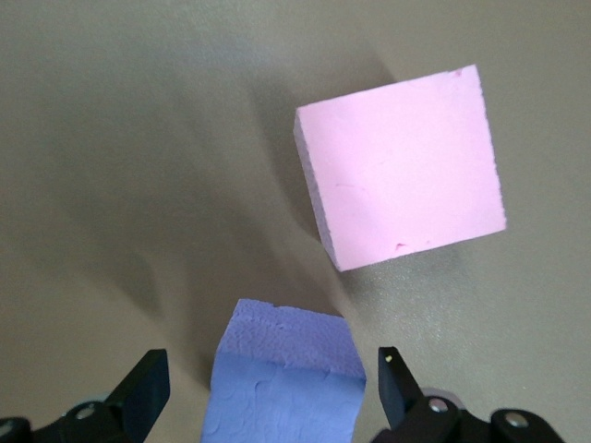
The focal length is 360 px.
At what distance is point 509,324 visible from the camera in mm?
191

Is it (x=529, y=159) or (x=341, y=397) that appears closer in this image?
(x=341, y=397)

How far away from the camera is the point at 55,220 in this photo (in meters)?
0.18

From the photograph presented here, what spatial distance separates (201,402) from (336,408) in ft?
0.32

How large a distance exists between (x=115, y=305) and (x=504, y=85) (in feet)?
0.75

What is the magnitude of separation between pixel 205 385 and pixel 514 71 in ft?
0.75

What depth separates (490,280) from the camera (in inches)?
7.41

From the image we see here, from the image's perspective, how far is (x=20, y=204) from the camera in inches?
7.03

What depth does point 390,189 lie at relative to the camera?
0.12 m

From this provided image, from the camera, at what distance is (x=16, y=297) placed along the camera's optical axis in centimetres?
18.4

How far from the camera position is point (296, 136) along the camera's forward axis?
15.4 cm

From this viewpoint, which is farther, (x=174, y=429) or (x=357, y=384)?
(x=174, y=429)

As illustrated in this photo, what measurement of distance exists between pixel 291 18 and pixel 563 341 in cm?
22.1

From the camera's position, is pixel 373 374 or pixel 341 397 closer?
pixel 341 397

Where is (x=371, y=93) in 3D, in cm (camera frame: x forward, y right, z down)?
(11.9, 2.5, -4.3)

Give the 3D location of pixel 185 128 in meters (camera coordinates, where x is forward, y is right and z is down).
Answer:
(0.177, -0.056, -0.047)

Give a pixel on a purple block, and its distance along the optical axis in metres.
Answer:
(286, 378), 0.130 metres

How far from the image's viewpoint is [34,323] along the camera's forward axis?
0.19 meters
